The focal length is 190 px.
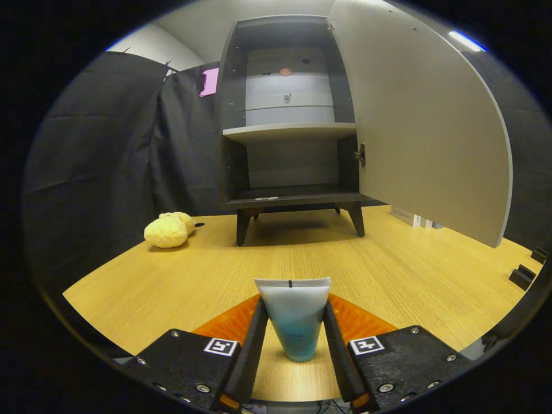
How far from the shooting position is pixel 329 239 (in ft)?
1.580

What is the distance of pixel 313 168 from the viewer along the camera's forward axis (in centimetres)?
64.9

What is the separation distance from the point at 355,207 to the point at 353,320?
39.7 centimetres

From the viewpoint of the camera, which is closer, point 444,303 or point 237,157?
point 444,303

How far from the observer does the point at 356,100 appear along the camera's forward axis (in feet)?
1.211

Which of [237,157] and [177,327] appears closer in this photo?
[177,327]

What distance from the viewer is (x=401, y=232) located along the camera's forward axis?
0.464 metres

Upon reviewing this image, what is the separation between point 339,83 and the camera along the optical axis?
0.482m

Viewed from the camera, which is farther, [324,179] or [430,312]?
[324,179]

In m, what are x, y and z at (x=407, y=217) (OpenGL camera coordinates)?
(0.436, -0.034, -0.517)

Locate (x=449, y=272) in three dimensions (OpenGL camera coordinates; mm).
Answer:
(331, -143, -224)

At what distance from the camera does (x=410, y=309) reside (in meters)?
0.170

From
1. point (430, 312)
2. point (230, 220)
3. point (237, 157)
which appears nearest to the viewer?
point (430, 312)

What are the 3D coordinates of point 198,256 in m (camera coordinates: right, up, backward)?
(-0.198, -0.139, -0.429)

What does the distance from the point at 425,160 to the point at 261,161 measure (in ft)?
1.776

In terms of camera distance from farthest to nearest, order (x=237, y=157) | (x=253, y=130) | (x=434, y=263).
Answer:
1. (x=237, y=157)
2. (x=253, y=130)
3. (x=434, y=263)

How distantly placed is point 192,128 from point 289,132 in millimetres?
767

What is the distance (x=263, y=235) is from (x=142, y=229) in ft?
2.475

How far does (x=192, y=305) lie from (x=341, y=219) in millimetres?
557

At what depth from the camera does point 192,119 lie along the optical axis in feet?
3.023

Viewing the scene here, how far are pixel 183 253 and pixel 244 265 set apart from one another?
19.3 cm

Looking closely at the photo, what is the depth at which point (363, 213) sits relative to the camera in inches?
27.68

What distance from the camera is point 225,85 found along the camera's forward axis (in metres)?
0.399
